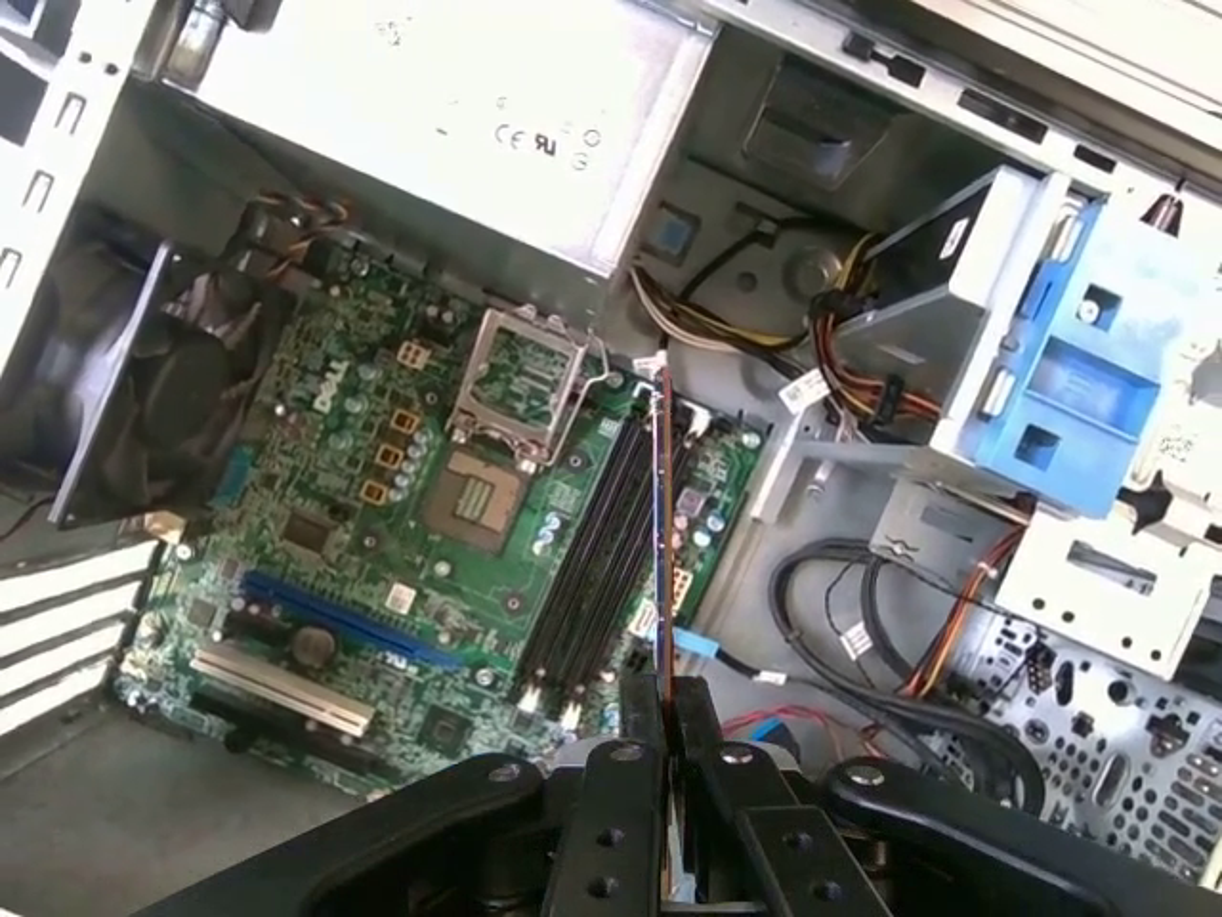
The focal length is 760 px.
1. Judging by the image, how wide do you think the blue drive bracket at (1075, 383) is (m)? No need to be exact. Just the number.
0.04
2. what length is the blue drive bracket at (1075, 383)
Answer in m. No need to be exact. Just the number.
0.08
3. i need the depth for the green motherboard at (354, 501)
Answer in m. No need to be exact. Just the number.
0.36
